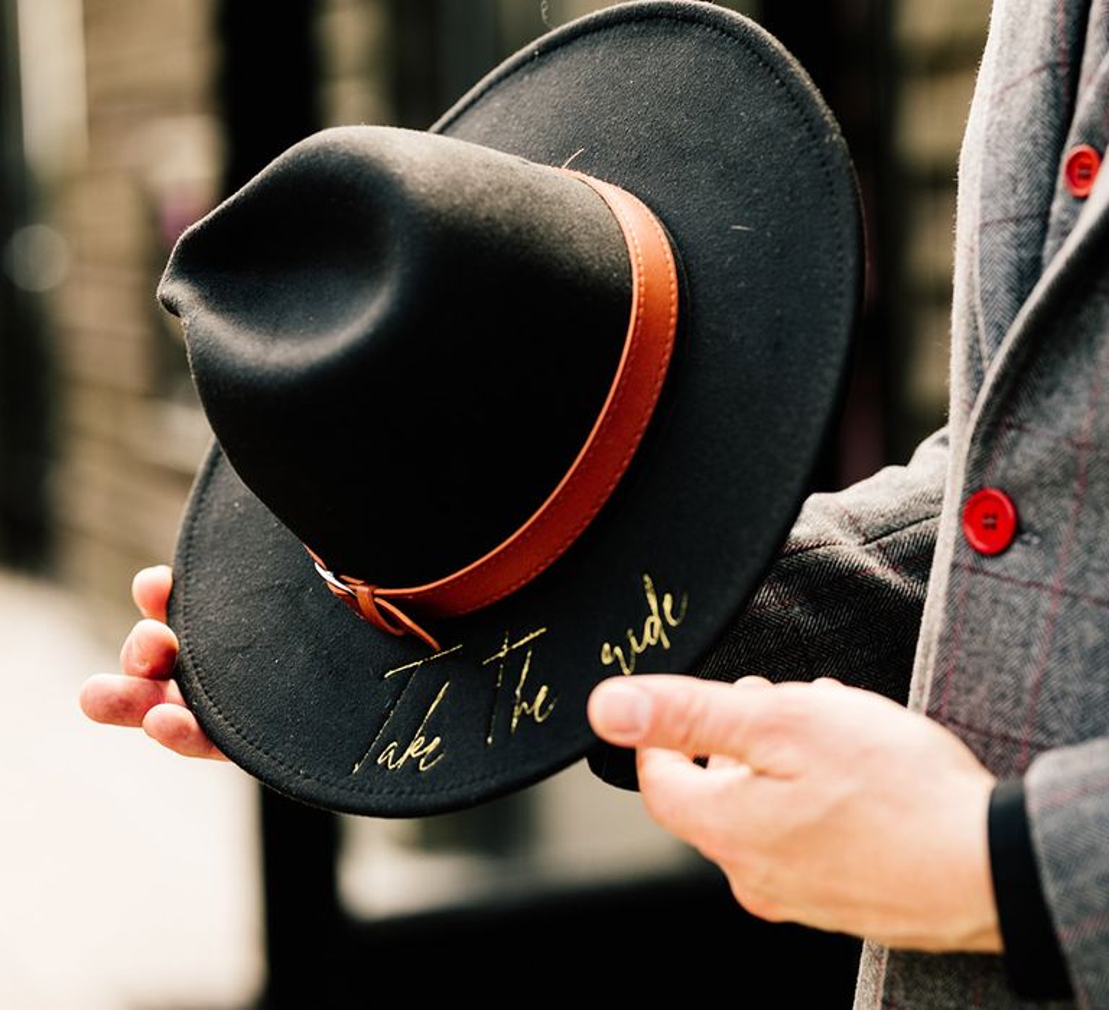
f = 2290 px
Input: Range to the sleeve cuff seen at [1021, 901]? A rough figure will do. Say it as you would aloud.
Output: seventy-two centimetres
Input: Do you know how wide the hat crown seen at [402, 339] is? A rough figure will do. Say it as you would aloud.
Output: sixteen centimetres
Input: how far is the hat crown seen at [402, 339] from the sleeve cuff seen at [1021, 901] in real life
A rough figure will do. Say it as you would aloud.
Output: twenty-nine centimetres
